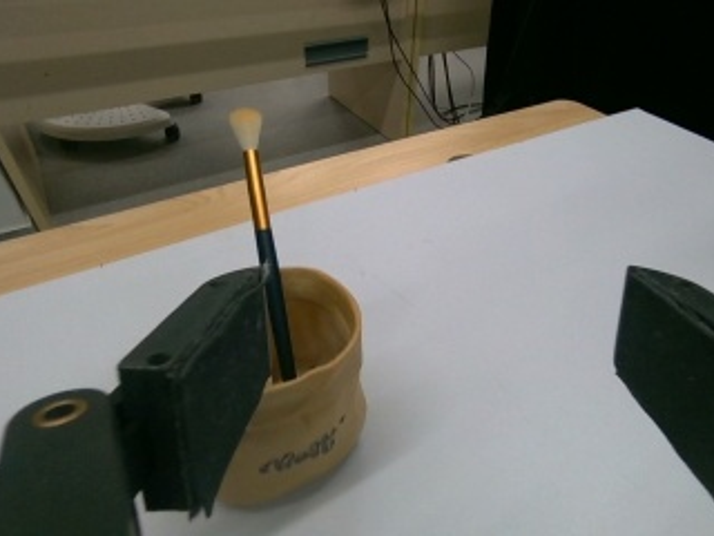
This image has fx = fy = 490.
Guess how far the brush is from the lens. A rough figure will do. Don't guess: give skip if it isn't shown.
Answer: Roughly 209 millimetres.
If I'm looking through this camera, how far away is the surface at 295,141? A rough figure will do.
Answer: Roughly 1809 millimetres.
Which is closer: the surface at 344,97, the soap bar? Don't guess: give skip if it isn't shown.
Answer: skip
